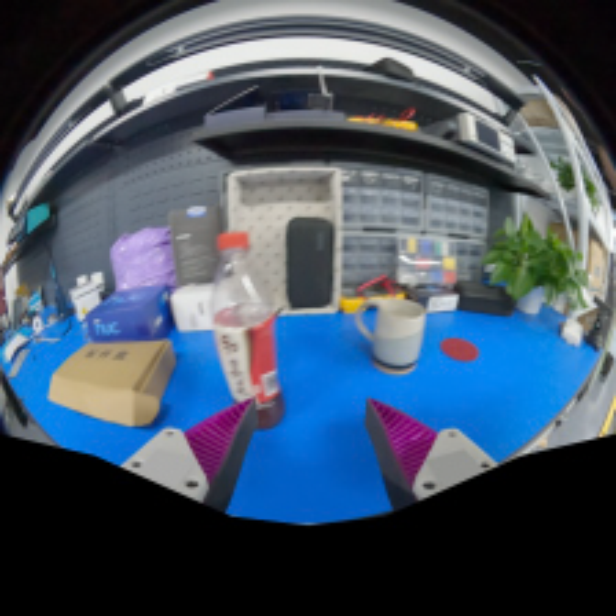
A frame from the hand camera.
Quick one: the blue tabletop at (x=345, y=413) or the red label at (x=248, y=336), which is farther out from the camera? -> The blue tabletop is the more distant one.
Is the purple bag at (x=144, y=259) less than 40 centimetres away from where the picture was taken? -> no
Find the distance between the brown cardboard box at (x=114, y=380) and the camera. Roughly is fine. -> The camera is 24 centimetres from the brown cardboard box at (x=114, y=380).
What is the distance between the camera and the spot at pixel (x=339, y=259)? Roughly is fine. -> Somewhere near 54 centimetres.
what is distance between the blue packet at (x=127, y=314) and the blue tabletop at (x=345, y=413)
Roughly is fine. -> I'd say 44 centimetres.
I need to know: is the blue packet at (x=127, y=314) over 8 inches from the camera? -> yes
